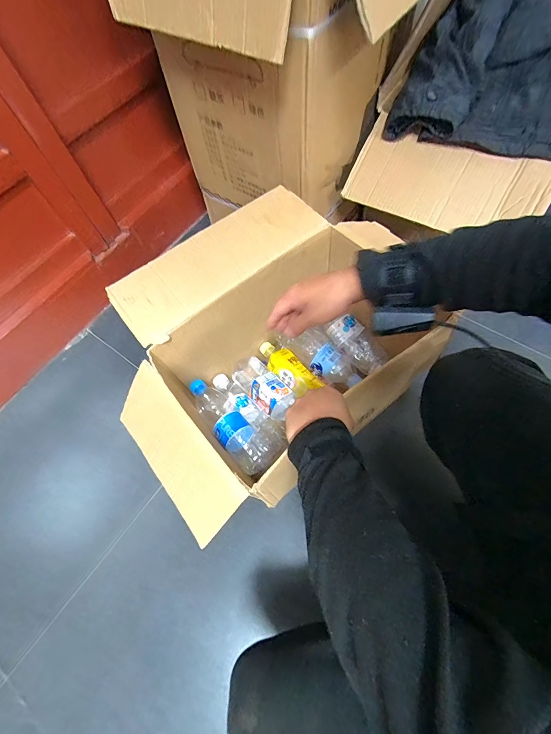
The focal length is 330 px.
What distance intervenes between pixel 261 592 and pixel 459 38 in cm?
111.4

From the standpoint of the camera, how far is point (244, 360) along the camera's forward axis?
0.76 m

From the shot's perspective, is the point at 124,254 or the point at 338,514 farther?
the point at 124,254

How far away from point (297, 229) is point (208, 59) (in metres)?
0.34

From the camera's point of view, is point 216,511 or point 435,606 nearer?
point 435,606

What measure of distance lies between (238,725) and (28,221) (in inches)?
37.02

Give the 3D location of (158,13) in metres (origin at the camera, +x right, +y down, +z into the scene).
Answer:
(-0.183, -0.555, 0.526)

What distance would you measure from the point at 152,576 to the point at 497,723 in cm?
65.8

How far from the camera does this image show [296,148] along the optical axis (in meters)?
0.63

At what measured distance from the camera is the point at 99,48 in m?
0.72

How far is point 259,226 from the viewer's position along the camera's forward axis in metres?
0.61

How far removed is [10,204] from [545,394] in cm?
100.2

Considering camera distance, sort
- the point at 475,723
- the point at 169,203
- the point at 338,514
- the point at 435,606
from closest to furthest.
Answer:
the point at 475,723
the point at 435,606
the point at 338,514
the point at 169,203

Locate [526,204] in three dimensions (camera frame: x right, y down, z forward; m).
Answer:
(0.467, -0.303, 0.624)

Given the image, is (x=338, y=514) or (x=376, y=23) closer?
(x=338, y=514)

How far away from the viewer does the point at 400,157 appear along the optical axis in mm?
692

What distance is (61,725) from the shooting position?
561 mm

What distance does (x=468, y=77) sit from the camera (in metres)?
0.64

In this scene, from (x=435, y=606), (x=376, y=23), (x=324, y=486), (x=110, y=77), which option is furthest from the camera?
(x=376, y=23)

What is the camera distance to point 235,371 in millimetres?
740

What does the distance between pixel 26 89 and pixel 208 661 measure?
1060 mm

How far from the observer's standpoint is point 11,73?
1.866 feet

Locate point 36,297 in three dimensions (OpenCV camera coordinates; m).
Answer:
(-0.594, -0.171, 0.831)
